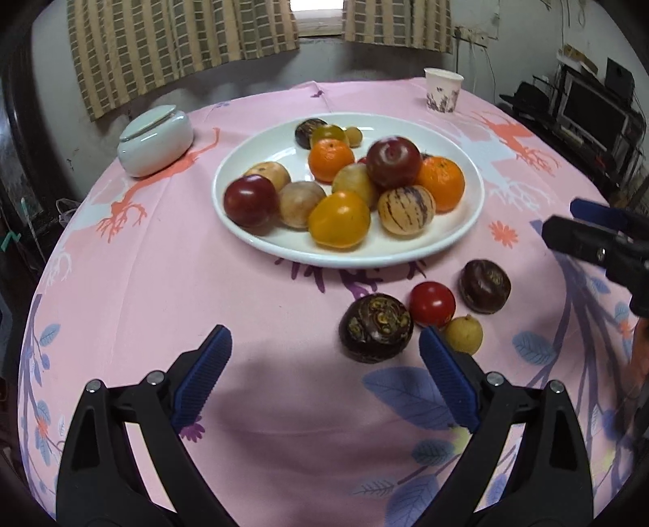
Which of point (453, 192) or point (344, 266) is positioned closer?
point (344, 266)

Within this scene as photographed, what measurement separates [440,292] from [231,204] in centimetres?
14.6

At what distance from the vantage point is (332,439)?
11.0 cm

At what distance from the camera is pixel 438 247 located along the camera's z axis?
14.1 centimetres

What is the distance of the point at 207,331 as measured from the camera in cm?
15.3

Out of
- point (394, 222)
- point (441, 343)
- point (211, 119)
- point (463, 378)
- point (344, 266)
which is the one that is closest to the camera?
point (463, 378)

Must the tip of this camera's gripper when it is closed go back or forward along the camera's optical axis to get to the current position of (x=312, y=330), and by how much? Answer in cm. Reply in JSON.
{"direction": "forward", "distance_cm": 2.1}

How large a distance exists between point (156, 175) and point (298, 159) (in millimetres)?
233

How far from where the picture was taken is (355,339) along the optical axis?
12.9cm

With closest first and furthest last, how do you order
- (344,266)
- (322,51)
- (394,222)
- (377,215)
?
1. (344,266)
2. (394,222)
3. (377,215)
4. (322,51)

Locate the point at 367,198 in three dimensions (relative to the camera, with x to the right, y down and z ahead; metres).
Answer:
(0.032, -0.044, 0.181)

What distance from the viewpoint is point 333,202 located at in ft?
0.53

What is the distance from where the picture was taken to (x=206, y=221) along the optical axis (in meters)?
0.22

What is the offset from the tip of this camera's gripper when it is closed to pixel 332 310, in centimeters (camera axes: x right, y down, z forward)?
(0.5, 0.0, 2.9)

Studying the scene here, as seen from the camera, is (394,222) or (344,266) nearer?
(344,266)

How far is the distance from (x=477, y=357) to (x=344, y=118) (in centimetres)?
31.0

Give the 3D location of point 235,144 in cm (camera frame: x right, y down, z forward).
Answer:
(-13.0, -16.3, 32.1)

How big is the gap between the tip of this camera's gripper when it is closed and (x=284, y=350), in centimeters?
3.6

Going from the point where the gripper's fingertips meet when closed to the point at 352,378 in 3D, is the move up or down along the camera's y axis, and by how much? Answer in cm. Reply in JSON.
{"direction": "down", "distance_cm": 3.5}

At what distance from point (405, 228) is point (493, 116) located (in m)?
0.45

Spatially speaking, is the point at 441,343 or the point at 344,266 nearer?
the point at 441,343

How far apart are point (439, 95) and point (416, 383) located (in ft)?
1.44

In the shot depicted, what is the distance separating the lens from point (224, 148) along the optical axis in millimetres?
318

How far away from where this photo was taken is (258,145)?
26.7 cm

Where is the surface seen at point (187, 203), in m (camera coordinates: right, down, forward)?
(-0.150, -0.059, 0.241)

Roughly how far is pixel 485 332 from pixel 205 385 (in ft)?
0.55

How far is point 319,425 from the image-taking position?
4.56 inches
